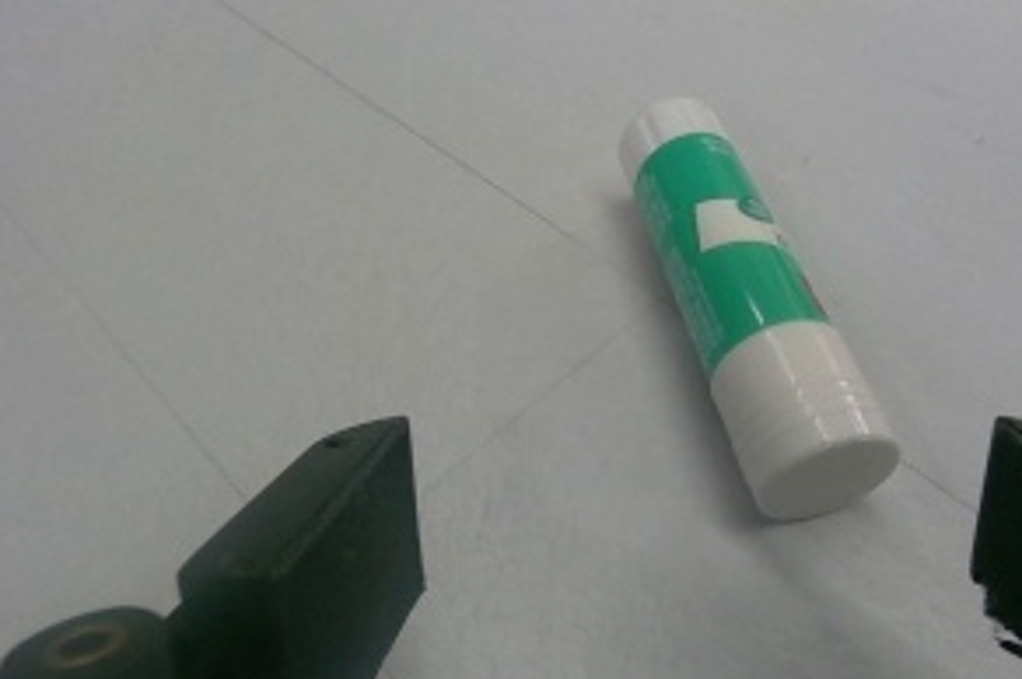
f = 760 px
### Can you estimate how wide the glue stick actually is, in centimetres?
2.3cm

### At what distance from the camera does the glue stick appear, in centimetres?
12.5cm

